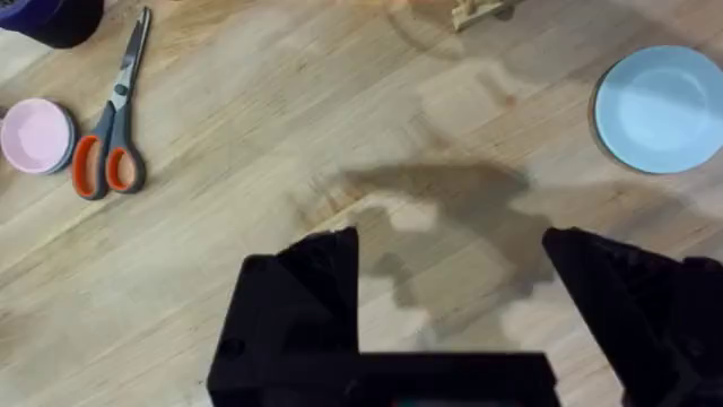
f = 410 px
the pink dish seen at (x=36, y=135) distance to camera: 0.440 m
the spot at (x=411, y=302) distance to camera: 0.399 m
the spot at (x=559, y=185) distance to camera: 0.384 m
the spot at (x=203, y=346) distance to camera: 0.425 m
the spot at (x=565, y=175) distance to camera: 0.383 m
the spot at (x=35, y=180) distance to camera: 0.452 m
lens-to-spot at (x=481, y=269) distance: 0.391 m
